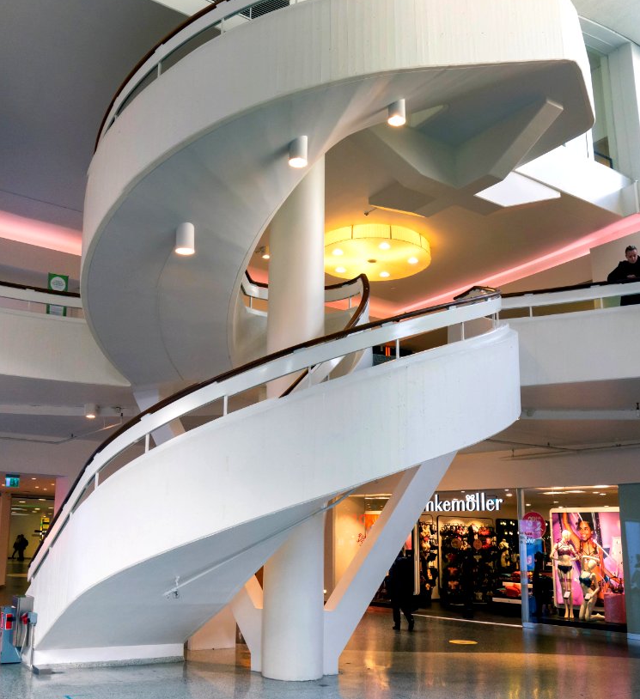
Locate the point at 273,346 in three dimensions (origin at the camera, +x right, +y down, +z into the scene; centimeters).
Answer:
(-56, -4, 936)

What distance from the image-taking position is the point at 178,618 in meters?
9.49

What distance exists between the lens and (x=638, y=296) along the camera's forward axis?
443 inches

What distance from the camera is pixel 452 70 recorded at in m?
7.48

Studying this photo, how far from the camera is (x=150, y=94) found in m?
7.66

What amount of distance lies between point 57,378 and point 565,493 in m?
10.1

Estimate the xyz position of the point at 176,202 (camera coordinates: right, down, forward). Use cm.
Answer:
(-146, -150, 779)

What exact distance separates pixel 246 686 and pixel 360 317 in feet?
14.4

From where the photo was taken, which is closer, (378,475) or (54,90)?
(378,475)

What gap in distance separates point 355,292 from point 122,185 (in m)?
5.34

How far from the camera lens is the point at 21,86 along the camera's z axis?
445 inches

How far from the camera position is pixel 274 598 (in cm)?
883

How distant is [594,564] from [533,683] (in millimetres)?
6899

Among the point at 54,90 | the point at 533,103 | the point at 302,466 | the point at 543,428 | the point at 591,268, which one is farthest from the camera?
the point at 591,268

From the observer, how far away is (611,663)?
11.1 meters

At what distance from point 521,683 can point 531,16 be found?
7384 mm

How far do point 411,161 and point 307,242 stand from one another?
110 inches

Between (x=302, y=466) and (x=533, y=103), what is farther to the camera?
(x=533, y=103)

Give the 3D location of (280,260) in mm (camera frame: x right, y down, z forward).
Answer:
(-489, -1099, 9497)

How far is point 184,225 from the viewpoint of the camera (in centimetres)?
812

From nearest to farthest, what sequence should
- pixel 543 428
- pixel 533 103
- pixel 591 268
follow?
1. pixel 533 103
2. pixel 543 428
3. pixel 591 268

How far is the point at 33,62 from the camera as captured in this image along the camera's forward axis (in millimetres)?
10770

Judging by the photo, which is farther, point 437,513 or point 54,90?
point 437,513
